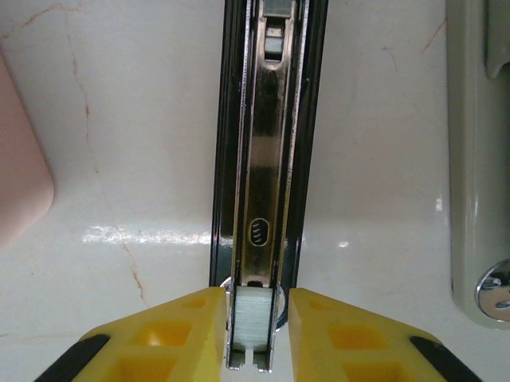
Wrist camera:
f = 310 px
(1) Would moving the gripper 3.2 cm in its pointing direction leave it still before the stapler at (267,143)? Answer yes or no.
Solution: No.
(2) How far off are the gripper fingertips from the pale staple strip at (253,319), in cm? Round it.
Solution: About 1 cm straight-line.
